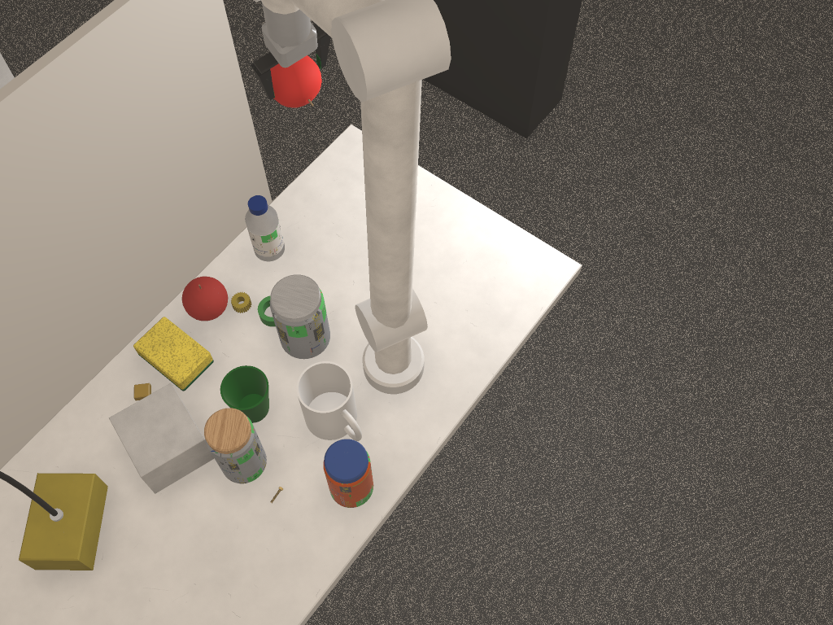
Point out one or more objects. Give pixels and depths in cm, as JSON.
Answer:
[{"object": "jar", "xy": [348, 473], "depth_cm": 120.5}, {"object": "bottle", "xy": [264, 229], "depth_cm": 142.9}]

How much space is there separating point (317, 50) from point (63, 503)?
0.71m

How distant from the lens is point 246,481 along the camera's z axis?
4.316 feet

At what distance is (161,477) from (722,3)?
2.57m

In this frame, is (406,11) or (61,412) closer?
(406,11)

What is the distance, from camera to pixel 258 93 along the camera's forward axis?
9.305ft

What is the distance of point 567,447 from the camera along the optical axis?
2.28m

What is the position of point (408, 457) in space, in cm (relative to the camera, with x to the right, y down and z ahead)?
(-1.2, 21.9, 134.8)

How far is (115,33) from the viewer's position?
1.47m

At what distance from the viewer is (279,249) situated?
1497mm

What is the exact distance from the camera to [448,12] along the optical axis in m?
2.54

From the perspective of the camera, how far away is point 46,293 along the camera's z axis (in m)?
1.69

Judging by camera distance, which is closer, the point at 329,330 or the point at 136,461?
the point at 136,461

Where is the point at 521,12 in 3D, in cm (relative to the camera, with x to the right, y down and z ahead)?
(27.8, -79.1, 236.0)

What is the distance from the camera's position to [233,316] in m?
1.46

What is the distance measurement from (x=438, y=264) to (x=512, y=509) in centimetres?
91.8

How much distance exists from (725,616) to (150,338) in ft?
4.87

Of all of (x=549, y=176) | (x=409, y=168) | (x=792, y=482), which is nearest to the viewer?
(x=409, y=168)
